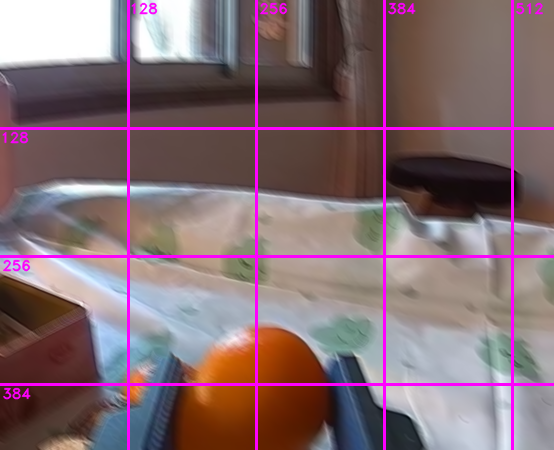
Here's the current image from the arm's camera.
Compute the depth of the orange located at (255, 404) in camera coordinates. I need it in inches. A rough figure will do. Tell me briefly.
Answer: 4 inches or so.
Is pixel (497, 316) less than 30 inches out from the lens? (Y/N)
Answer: Y.
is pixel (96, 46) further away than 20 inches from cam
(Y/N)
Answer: Y.
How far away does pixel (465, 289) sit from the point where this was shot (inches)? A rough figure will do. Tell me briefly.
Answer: About 16 inches from the camera.
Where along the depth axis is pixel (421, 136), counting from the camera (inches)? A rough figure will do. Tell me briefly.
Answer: Roughly 101 inches from the viewpoint.
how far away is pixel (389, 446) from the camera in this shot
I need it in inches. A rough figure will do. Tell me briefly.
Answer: Somewhere near 3 inches.
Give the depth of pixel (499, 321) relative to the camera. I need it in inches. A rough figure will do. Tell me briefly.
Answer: The camera is 15 inches from pixel (499, 321).
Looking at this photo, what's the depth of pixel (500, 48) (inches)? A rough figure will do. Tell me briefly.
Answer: That's 87 inches.
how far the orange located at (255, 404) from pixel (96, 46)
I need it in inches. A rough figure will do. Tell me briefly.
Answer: The distance is about 64 inches.
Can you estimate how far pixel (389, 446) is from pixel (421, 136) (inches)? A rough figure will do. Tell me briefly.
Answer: It's about 104 inches.
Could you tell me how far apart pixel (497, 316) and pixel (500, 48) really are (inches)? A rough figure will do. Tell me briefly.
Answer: Estimated: 89 inches.
